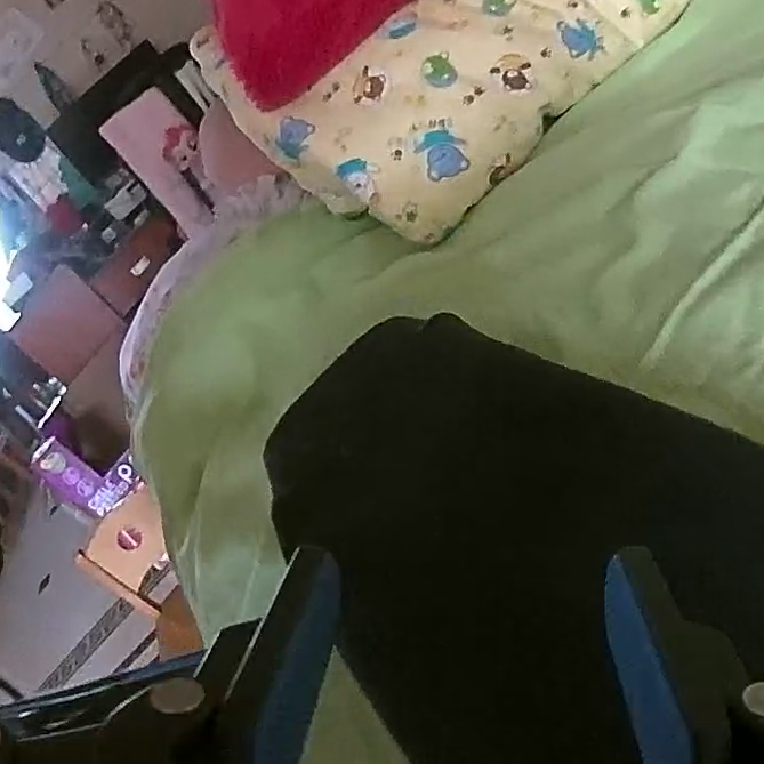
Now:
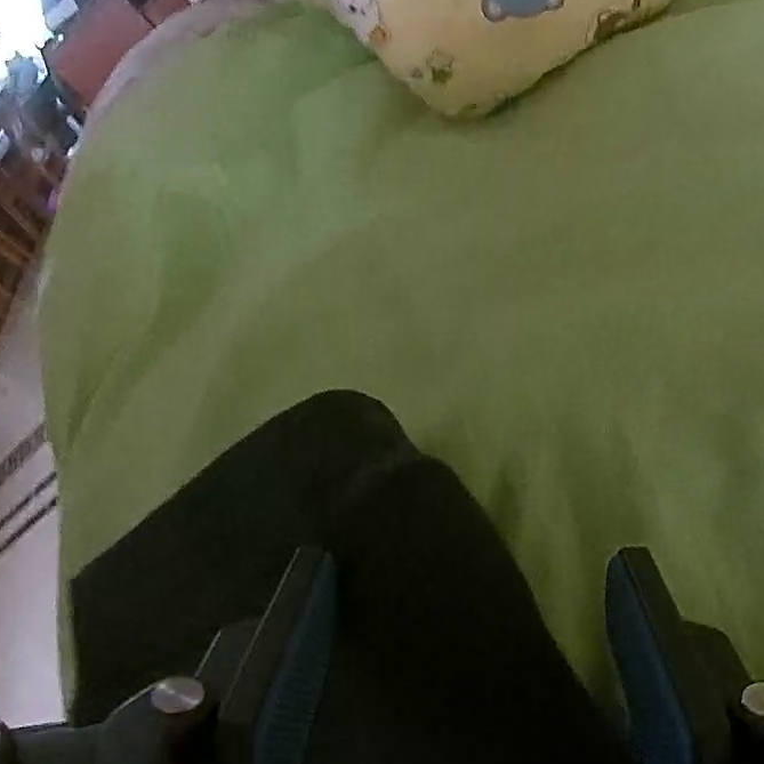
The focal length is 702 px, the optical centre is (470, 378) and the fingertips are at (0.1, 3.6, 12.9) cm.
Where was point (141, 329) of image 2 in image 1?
[238, 406]
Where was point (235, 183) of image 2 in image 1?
[283, 309]
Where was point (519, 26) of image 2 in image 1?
[449, 182]
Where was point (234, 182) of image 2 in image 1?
[282, 309]
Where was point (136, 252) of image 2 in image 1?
[226, 360]
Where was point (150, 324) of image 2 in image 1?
[244, 401]
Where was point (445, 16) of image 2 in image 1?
[410, 182]
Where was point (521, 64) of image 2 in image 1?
[453, 204]
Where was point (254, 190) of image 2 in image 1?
[295, 311]
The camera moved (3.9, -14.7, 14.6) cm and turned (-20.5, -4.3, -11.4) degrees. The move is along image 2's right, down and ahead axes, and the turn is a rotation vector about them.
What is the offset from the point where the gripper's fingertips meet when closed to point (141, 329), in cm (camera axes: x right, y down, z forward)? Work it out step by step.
In image 1: (238, 406)
Lens distortion: significant, but it mostly cancels in the depth
With the camera's turn undone = (238, 406) rotated by (20.5, 4.3, 11.4) degrees = (308, 106)
Shift in y = 106 - 329 = -223 px
Pixels from centre = 106 - 378 = -272 px
Depth = (focal length * move down - pixels from centre * move ahead) / shift = (702 * (-14.7) - (-272) * 14.6) / (-223) = (-10319.4 - (-3971.2)) / (-223) = -6348.2 / (-223) = 28.5 cm
Right of the camera ~ -14.6 cm
Down from the camera ~ -2.1 cm
From the fingertips = (right, down, depth) - fingertips = (-14.6, -2.1, 28.5) - (0.1, 3.6, 12.9) = (-14.7, -5.7, 15.6) cm
Is that point where the fingertips would close? no
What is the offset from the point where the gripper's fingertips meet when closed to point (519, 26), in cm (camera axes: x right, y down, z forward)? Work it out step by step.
In image 1: (449, 182)
Lens distortion: too large to triangulate
Estimated depth ~ 22.1 cm
Right of the camera ~ 1.7 cm
Down from the camera ~ -12.2 cm
From the fingertips = (right, down, depth) - fingertips = (1.7, -12.2, 22.1) - (0.1, 3.6, 12.9) = (1.6, -15.8, 9.2) cm
Is that point where the fingertips would close? no
